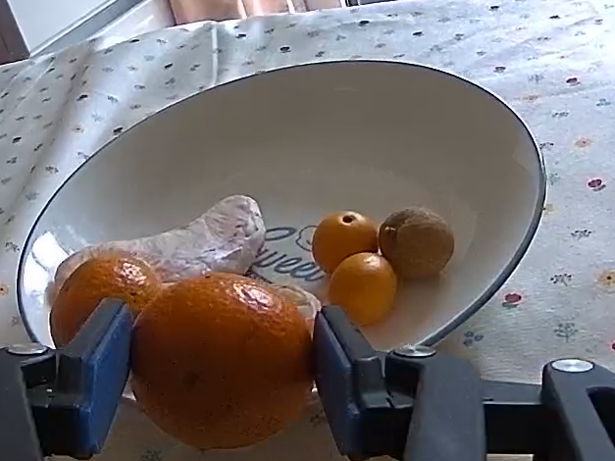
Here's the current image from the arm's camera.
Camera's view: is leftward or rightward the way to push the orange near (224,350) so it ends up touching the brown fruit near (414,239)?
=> rightward
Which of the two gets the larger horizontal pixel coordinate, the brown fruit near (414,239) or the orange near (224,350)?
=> the brown fruit
